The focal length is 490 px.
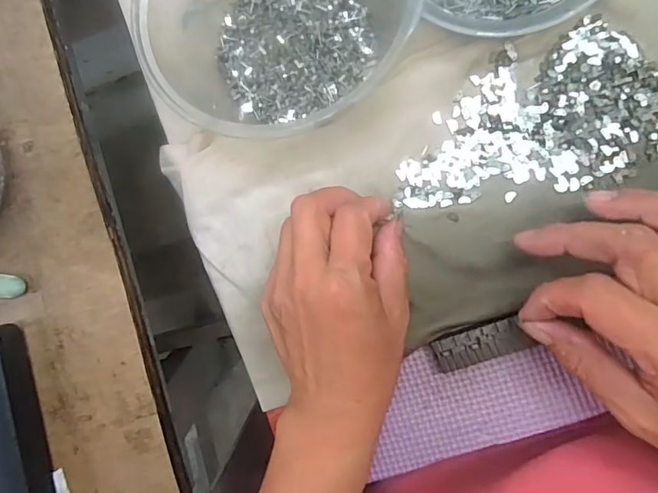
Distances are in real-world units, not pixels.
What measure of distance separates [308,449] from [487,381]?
0.371ft

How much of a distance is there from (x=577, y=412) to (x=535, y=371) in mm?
28

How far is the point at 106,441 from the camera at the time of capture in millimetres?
296

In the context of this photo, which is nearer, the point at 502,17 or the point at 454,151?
the point at 502,17

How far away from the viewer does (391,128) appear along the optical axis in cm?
29.2

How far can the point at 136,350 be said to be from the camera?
290 mm

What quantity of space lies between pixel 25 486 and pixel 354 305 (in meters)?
0.219

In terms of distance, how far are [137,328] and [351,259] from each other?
14.2 cm

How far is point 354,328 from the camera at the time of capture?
0.792ft

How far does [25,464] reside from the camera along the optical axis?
280 mm

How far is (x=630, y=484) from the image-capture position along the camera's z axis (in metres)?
0.280

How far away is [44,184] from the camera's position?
285 millimetres

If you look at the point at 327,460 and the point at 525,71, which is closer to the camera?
the point at 327,460

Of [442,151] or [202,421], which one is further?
[202,421]

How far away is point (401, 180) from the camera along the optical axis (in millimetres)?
294

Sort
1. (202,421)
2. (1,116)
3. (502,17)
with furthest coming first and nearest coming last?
(202,421) > (1,116) > (502,17)

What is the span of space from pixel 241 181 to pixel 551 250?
173 mm

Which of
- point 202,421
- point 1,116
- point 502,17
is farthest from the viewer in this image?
point 202,421

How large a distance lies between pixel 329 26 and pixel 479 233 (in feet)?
0.501

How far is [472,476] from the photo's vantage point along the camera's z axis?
12.38 inches

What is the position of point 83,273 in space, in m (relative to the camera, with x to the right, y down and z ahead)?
(-0.152, 0.017, 0.288)

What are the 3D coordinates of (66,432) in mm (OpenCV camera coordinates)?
(-162, 113, 296)

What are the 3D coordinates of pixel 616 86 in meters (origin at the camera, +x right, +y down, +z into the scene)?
(0.151, -0.087, 0.275)
